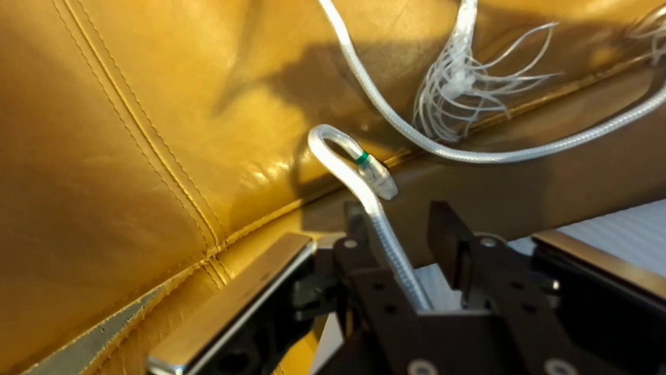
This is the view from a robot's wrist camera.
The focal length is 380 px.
[request] Is the point at [81, 26] farther from the camera than the point at [55, 290], or is it the other way around?
[reply] the point at [81, 26]
[request] Depth to the point at [170, 97], please.
[reply] 227 mm
[request] Find the depth of the point at [185, 352].
[reply] 80 mm
[request] depth of the point at [193, 223]
[reply] 227 mm
[request] Give me the range from the camera to the point at [17, 314].
[reply] 144 mm
[request] Depth of the point at [308, 304] from the viewer?
[reply] 119 mm
